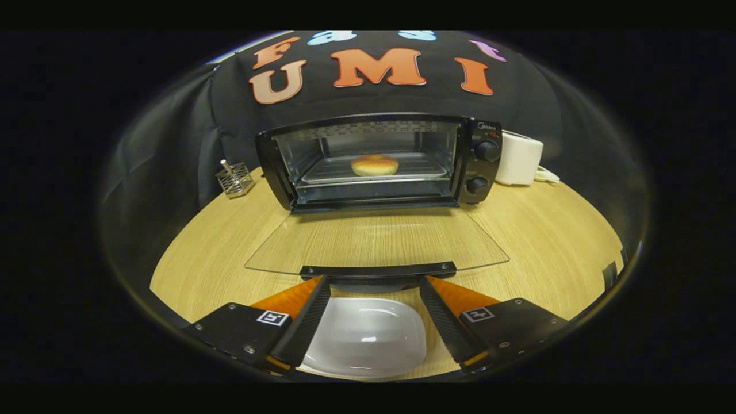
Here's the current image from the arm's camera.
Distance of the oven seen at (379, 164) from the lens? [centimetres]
about 30 centimetres

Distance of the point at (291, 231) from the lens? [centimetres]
about 31 centimetres

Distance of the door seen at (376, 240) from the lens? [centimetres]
about 28 centimetres

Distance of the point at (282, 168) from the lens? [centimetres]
about 28 centimetres

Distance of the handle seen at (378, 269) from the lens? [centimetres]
about 19 centimetres

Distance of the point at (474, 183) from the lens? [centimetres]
about 26 centimetres

